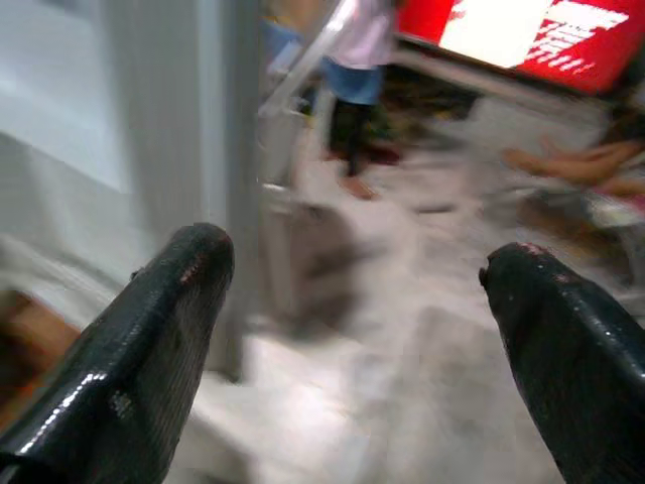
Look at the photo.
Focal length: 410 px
Prompt: Give me the range from the camera to point [347, 395]. Use meters.
Response: 0.937

Prompt: How far is point [367, 354] beyond point [178, 277] as seen from the camera (meters)?
Response: 0.947

Prompt: Point [581, 359] vs point [481, 469]: is the first one nearer the camera?
Response: yes

Prompt: So how far away from us is point [179, 313] in this picture (meters)?
Response: 0.071

Prompt: In the actual world, point [347, 395] is how far from point [192, 245] (meters)?
Response: 0.928

Prompt: What distance is there between point [367, 354] and point [581, 359] (meters)?
Response: 0.995

